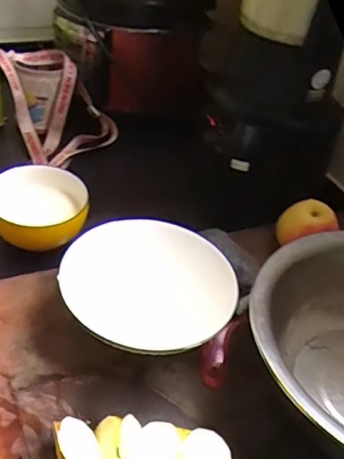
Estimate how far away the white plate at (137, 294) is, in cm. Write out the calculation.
Edge pixels: (58, 286), (239, 286)
Physical span ≈ 19.4 cm
Span in pixels = 239 - 58 = 181 px
Focal length ≈ 490 px
Distance = focal length × physical span / span in pixels = 490 × 19.4 / 181 = 52.5 cm
